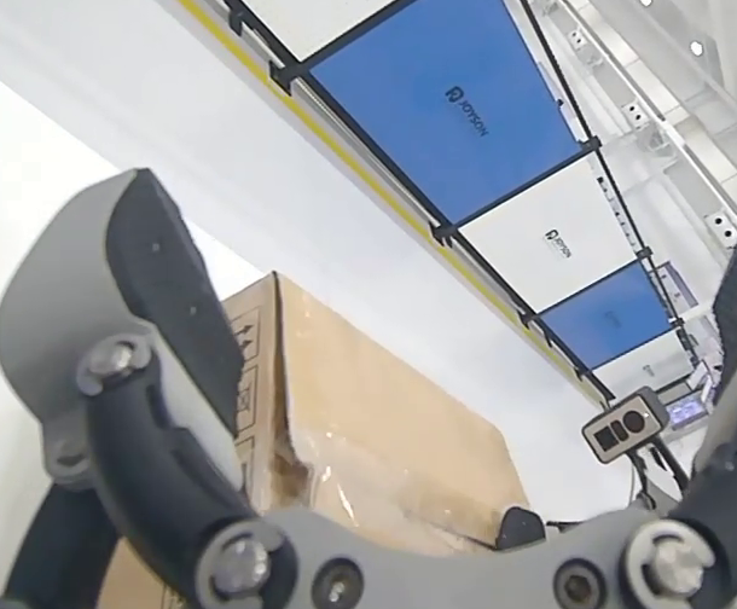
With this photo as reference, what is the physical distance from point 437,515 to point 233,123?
1919 millimetres

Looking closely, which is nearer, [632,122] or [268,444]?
[268,444]

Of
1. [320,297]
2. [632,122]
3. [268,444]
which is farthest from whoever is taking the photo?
[632,122]

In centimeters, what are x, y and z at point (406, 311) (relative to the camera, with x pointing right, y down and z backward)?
(17.7, 2.8, -267.6)

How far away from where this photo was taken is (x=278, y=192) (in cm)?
212.0

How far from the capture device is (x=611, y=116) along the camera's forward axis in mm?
7824

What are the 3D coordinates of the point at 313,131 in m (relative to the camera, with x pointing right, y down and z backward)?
(-0.257, -0.788, -2.611)

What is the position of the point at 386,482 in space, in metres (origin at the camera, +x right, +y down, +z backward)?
(0.011, 0.093, -0.330)

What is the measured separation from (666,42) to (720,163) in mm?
2222

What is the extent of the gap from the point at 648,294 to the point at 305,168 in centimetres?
334.7

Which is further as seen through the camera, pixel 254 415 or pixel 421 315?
pixel 421 315

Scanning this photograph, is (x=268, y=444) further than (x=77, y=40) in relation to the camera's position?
No

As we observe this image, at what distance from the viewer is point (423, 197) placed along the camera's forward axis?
128.62 inches

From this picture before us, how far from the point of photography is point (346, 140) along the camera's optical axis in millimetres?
2897

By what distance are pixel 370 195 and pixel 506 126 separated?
0.82 metres

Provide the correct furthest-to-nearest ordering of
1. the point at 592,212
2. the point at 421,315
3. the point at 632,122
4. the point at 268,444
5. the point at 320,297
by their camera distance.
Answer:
1. the point at 632,122
2. the point at 592,212
3. the point at 421,315
4. the point at 320,297
5. the point at 268,444

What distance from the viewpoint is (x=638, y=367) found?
596.2cm

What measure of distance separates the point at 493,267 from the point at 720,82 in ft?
23.79

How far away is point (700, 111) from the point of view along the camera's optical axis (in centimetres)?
821.6

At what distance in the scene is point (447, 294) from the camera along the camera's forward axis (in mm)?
3285

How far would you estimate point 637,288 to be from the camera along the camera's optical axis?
4.43 metres

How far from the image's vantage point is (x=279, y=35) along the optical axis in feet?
7.68

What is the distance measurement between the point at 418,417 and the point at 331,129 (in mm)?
2565
